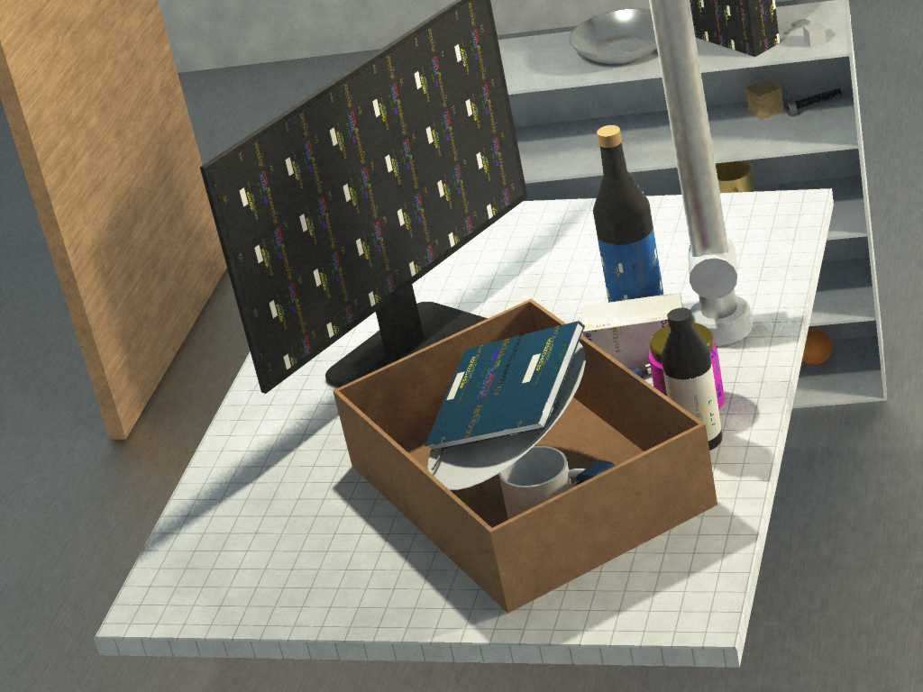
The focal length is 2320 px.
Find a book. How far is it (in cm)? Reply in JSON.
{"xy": [506, 386], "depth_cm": 284.4}
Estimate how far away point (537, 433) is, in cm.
279.7
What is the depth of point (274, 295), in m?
2.971
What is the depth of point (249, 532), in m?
2.939
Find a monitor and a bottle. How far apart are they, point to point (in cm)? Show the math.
Monitor: at (369, 198), depth ~ 306.3 cm
Bottle: at (624, 227), depth ~ 305.9 cm
Difference across the image ~ 33.8 cm
Depth difference = 306.3 - 305.9 = 0.4 cm
Total distance = sqrt(difference across the image**2 + depth difference**2) = sqrt(33.8**2 + 0.4**2) = 33.8 cm
